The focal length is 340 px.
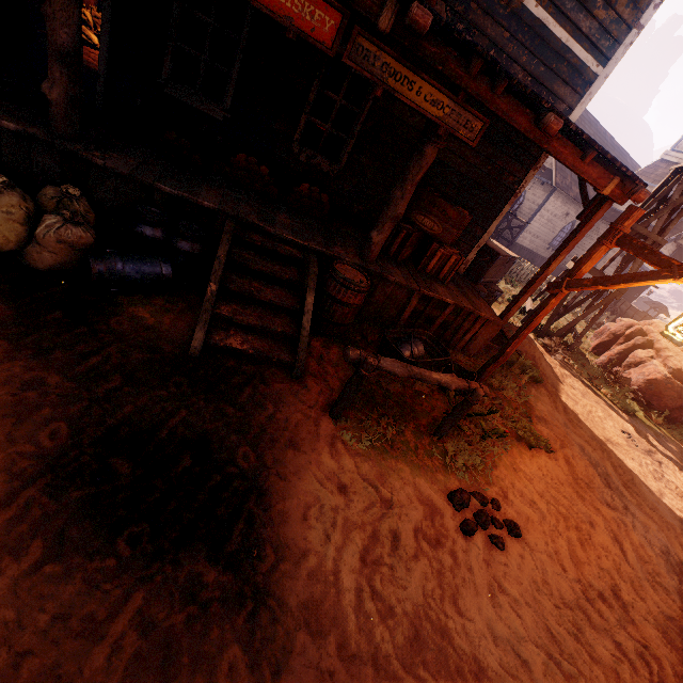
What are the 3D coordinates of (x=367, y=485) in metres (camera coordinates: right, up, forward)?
(0.26, -1.42, 3.38)

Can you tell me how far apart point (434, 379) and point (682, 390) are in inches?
404

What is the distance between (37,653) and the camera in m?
1.70

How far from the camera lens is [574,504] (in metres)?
4.82

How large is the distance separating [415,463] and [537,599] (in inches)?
64.3

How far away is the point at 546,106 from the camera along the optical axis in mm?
3959

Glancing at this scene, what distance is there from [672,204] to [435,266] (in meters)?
7.33

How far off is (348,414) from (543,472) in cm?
324

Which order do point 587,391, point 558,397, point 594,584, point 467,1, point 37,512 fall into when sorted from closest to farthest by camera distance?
point 37,512 < point 594,584 < point 467,1 < point 558,397 < point 587,391

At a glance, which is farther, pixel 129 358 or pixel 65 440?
pixel 129 358

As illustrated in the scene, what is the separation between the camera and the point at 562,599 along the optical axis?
11.3 feet

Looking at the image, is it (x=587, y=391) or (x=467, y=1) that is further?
(x=587, y=391)

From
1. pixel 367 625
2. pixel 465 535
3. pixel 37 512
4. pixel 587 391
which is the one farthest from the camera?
pixel 587 391

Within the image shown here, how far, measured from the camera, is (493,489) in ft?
13.9

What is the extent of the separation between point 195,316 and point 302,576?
3.01 metres

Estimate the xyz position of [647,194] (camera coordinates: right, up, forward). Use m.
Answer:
(4.29, 2.06, 4.80)

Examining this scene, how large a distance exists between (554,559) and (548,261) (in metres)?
4.58

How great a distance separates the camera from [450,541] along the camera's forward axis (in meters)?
3.34

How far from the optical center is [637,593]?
402cm

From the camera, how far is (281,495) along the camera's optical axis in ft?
9.57

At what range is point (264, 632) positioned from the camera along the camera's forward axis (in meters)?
2.17

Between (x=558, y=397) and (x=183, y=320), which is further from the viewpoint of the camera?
(x=558, y=397)

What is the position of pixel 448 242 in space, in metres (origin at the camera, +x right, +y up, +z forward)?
(1.90, 1.75, 6.04)
